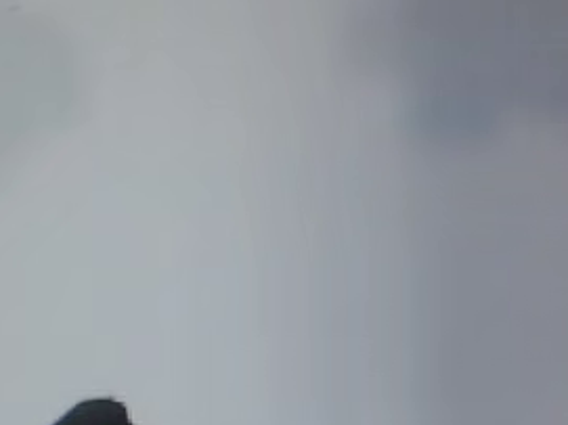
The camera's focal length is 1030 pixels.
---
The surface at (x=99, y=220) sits 0.279 meters from the camera.
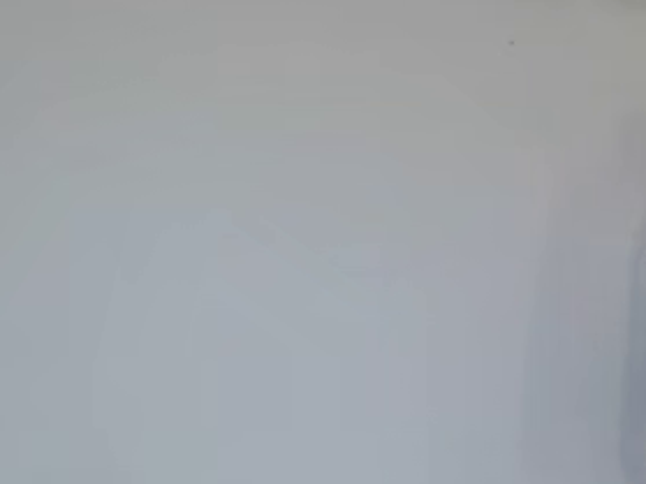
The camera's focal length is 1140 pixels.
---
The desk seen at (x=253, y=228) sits 0.446 meters from the camera.
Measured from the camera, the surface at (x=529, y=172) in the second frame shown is 0.462 meters away.
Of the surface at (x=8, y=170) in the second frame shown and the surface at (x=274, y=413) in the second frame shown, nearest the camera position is the surface at (x=274, y=413) in the second frame shown.
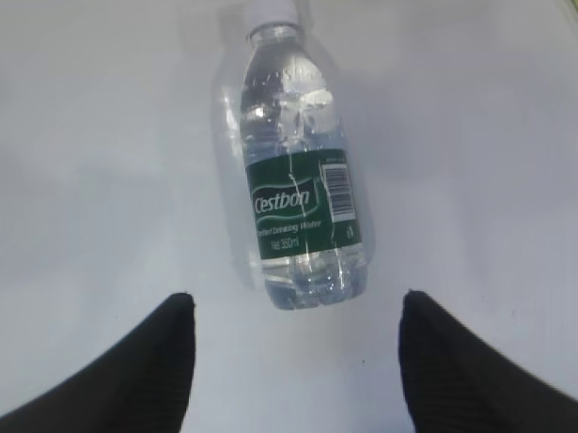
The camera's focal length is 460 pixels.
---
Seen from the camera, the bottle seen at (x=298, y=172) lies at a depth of 0.243 meters.
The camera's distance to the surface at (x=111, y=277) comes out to 0.290 meters.
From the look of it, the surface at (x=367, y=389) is 0.297 meters from the camera.
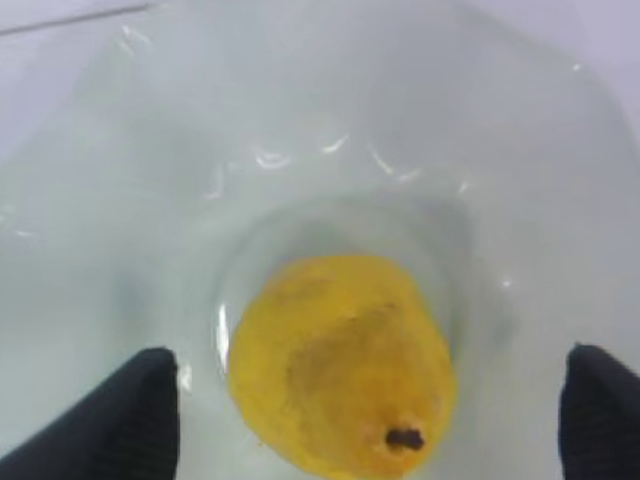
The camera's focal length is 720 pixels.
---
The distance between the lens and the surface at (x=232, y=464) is 0.263 meters.
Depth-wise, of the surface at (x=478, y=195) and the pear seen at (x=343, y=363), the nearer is the pear seen at (x=343, y=363).
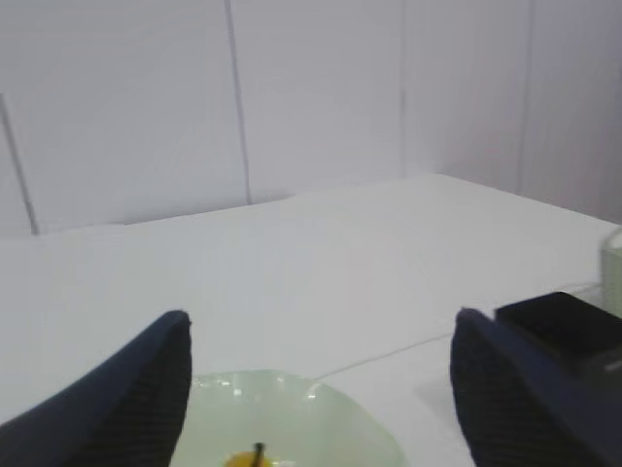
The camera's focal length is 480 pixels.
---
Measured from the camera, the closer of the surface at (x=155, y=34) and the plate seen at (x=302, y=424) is the plate seen at (x=302, y=424).
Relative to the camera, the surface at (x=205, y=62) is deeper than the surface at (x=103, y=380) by 0.719 meters.
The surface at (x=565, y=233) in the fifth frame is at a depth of 0.784 meters.
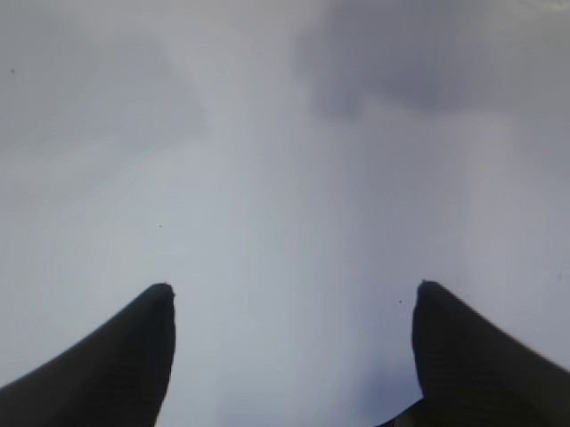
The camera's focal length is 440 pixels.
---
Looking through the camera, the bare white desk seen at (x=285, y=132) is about 0.255 meters away.
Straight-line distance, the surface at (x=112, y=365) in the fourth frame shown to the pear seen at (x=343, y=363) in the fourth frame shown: 0.102 meters.
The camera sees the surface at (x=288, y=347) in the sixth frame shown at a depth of 0.281 meters.
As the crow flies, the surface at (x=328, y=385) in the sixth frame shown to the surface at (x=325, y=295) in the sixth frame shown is 0.062 meters.
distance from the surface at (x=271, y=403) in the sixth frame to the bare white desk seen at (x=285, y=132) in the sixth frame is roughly 0.176 meters
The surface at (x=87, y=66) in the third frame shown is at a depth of 0.294 meters.
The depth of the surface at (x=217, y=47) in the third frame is 0.300 meters.
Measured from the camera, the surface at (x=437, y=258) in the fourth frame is 0.270 meters away.
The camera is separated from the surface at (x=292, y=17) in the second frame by 0.527 meters.
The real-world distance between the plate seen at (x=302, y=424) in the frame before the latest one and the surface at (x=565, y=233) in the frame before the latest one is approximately 0.619 meters.
